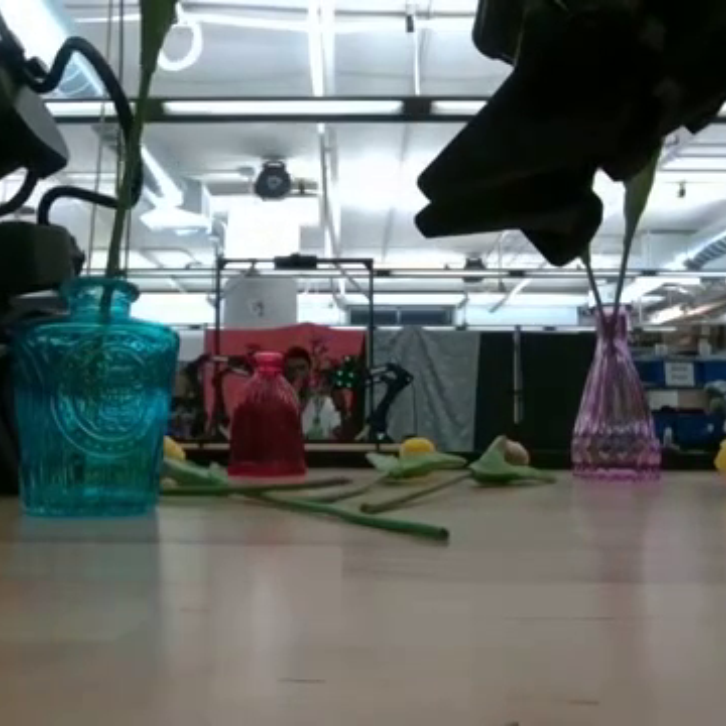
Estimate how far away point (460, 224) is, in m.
0.288
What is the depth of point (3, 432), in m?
0.356
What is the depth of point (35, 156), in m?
0.358
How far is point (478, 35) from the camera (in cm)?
32.6
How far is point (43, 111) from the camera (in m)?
0.369
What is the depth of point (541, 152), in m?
0.248
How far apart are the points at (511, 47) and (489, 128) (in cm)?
9.1
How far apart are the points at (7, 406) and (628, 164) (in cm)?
33.7
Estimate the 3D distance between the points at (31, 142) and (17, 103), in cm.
2.0
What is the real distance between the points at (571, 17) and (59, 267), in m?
0.267
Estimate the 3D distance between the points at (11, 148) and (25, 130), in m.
0.013
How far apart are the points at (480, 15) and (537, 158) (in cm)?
10.8
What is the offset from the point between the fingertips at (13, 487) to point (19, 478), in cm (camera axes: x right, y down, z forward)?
0.3, -0.4, 0.0
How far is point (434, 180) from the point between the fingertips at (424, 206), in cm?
1.9
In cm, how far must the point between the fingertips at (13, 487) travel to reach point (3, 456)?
1.9
